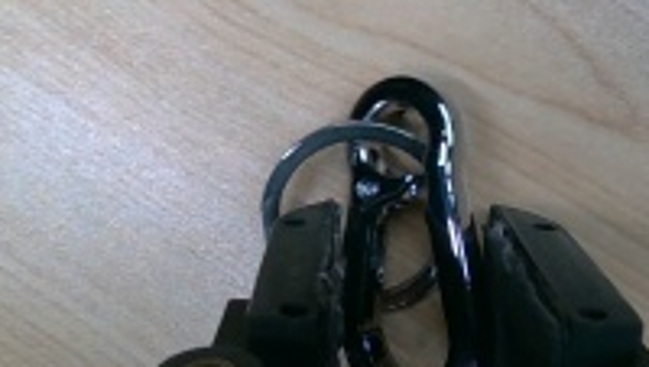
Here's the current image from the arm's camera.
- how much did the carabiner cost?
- i can't tell the price of the carabiner from a photo.
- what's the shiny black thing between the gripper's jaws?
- it's a carabiner clip.
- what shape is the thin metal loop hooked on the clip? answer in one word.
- round
- how much further back is the point at (79, 306) compared to the point at (407, 293)
- 1.0 inches.
- In the actual world, the point at (355, 225) is how far from the point at (79, 306)?
- 2.2 inches.
